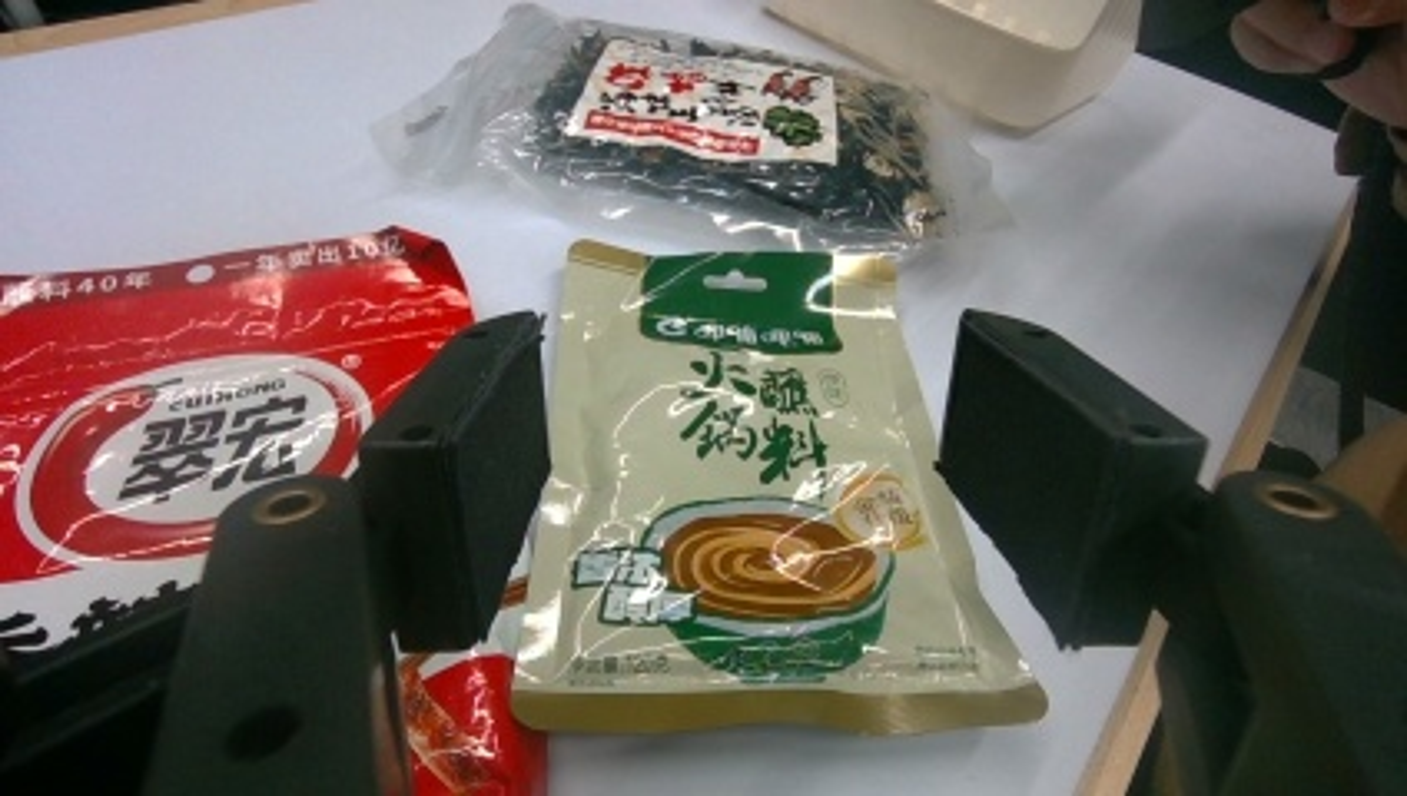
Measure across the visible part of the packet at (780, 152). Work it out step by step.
Actual size: about 27.4 cm
Endpoints: (438, 86), (986, 192)
Size in the image = sqrt((986 - 438)^2 + (192 - 86)^2) = 558 px
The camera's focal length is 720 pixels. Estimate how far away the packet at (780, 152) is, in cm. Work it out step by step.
Depth = focal length * actual size / size in the image = 720 * 27.4 / 558 = 35.4 cm
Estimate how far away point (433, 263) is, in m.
0.24
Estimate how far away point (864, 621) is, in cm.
18.8
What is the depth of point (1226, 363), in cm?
30.3
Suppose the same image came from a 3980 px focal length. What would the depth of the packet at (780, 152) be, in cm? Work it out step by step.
Depth = focal length * actual size / size in the image = 3980 * 27.4 / 558 = 195.4 cm
